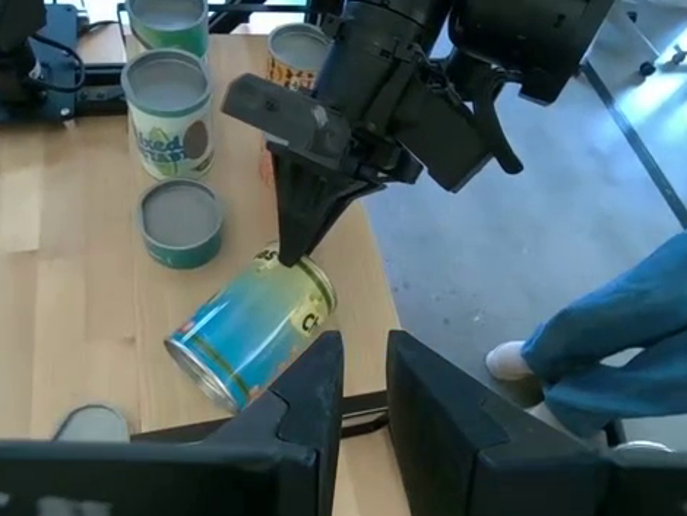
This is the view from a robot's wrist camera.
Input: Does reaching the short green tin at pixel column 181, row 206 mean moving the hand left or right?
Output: left
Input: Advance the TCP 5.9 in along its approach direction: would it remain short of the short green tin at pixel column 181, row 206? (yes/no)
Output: yes
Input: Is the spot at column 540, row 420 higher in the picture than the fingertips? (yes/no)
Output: no
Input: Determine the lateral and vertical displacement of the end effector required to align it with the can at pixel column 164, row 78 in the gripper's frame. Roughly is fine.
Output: 5 in to the left / 3 in up
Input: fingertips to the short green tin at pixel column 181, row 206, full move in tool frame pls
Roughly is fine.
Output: 5 in to the left / 1 in down / 10 in forward
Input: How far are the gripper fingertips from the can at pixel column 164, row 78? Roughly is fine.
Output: about 12 in
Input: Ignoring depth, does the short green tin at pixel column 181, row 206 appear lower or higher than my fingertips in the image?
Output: higher
